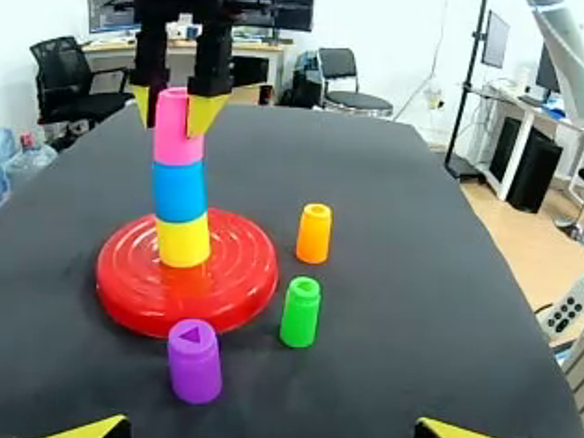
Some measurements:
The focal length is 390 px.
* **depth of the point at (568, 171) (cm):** 331.3
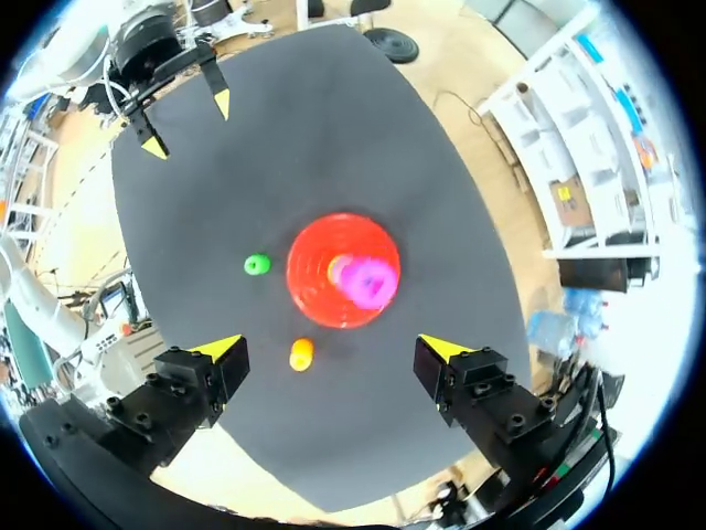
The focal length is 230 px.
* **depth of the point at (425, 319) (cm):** 36.2
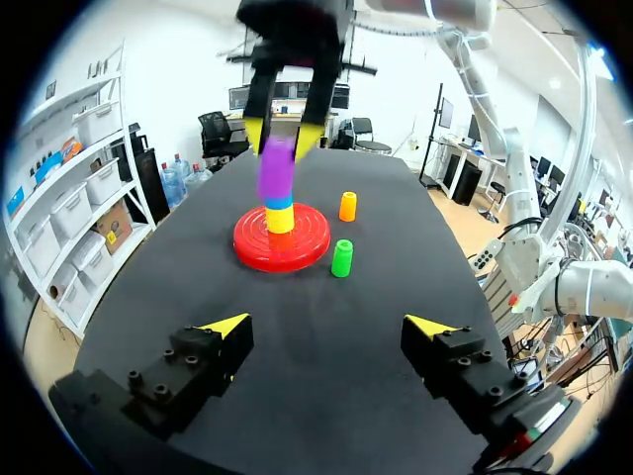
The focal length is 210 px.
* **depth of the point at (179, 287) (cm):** 25.7
